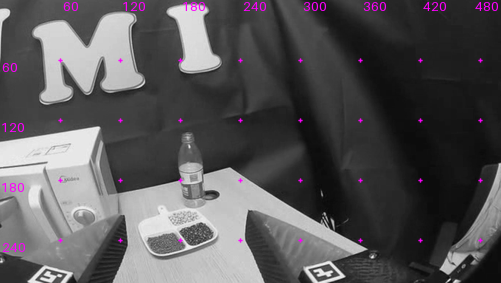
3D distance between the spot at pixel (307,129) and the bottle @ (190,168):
54.1 cm
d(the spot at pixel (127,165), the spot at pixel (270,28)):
78.8 cm
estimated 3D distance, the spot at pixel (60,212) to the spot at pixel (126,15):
68.7 cm
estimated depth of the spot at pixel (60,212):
29.6 cm
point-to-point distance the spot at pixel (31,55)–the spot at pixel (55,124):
26.7 cm
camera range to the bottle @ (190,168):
56.1 cm
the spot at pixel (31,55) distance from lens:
43.0 cm
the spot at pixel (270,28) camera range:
85.0 cm
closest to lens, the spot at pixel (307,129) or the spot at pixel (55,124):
The spot at pixel (55,124)
